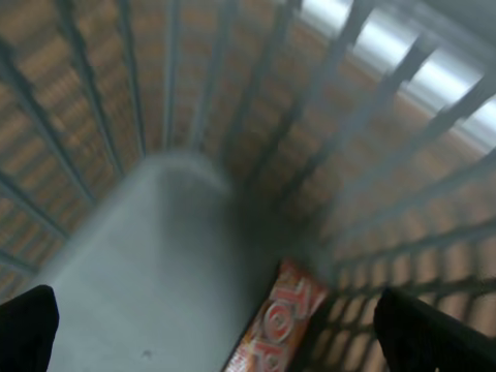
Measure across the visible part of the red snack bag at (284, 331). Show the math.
True span ≈ 4.3 cm
Opposite edges: (256, 316), (300, 340)
Span in the image = sqrt((300 - 256)^2 + (340 - 316)^2) = 50 px
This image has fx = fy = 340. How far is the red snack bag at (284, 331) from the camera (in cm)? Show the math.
Depth = focal length * true span / span in the image = 340 * 4.3 / 50 = 29.2 cm
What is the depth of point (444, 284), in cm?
21.1
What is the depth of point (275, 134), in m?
0.26
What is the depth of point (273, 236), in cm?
34.1
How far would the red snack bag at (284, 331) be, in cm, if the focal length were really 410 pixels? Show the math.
Depth = focal length * true span / span in the image = 410 * 4.3 / 50 = 35.3 cm
